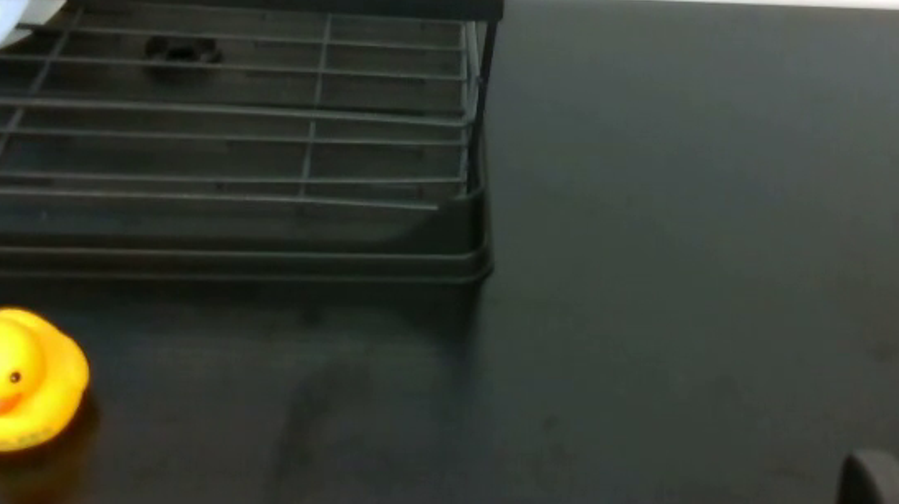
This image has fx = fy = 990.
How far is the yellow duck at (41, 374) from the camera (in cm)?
35.4
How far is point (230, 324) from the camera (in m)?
0.40
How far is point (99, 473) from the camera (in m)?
0.34
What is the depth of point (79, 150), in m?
0.46
